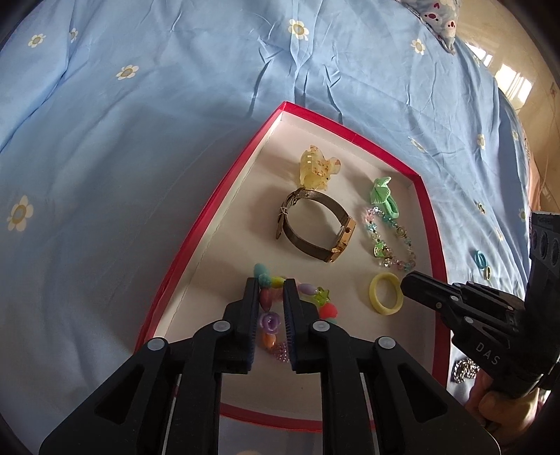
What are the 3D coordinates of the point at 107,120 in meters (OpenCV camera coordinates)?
(-0.212, -0.143, 0.195)

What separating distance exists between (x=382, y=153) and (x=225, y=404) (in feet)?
0.971

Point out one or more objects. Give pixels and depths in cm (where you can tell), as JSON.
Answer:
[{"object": "red-rimmed box", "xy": [224, 195], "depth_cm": 14.0}, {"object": "colourful bead bracelet", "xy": [271, 321]}, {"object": "patterned pillow", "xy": [441, 21]}]

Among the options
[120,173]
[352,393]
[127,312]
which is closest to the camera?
[352,393]

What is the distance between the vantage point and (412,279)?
0.140 m

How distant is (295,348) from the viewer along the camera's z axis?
0.069 m

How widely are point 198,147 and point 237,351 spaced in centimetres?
17.9

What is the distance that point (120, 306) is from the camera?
103mm

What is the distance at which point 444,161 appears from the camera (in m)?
0.342

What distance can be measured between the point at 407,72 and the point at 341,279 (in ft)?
1.677

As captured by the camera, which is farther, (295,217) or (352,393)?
(295,217)

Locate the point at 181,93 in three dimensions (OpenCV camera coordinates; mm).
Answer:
(-131, -203, 256)

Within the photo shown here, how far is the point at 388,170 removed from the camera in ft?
0.820

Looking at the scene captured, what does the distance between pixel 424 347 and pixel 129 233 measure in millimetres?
253

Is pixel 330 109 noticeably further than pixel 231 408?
Yes

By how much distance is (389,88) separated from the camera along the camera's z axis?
1.116 feet

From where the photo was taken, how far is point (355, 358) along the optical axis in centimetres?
6.4

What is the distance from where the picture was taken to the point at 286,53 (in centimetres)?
29.0
